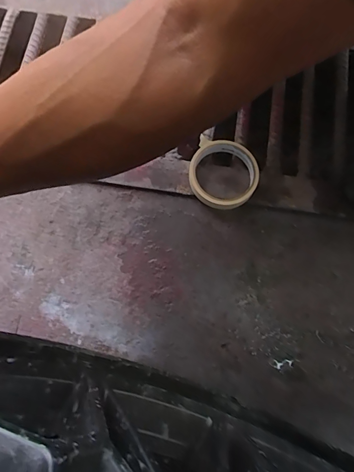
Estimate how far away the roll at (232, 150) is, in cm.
45.2
